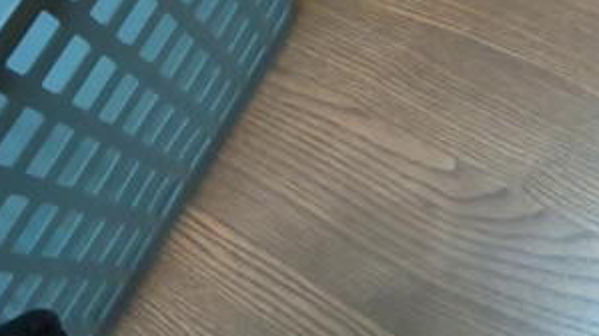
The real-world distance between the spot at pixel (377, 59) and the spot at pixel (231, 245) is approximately 174 mm.
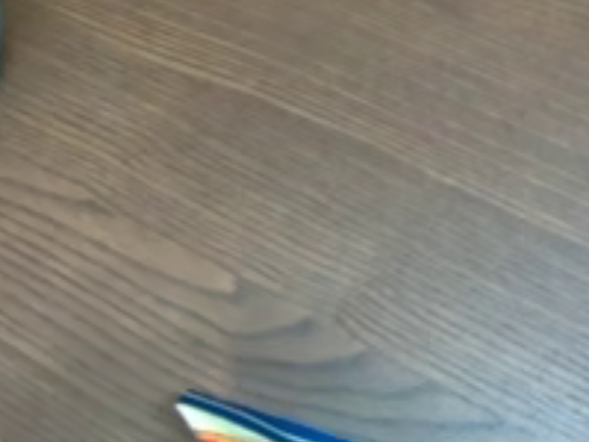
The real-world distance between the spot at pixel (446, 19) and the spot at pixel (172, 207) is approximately 170 mm.
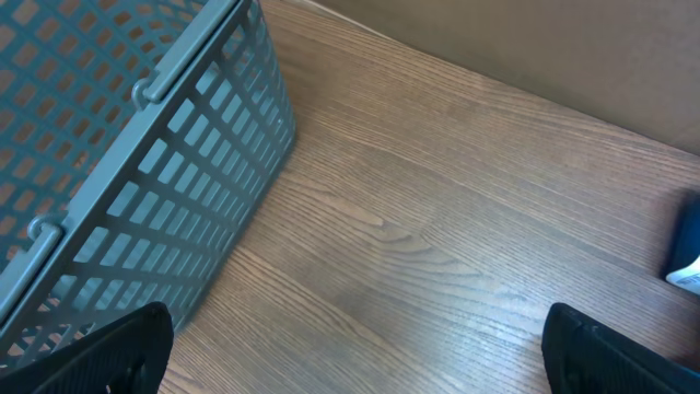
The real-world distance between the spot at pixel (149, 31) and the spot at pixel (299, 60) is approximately 211 mm.
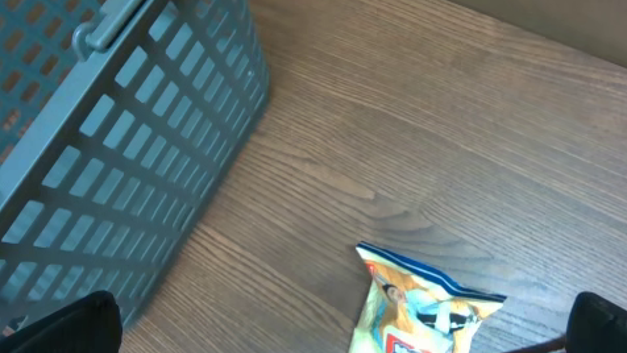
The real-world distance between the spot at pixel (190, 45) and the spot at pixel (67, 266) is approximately 174 mm.
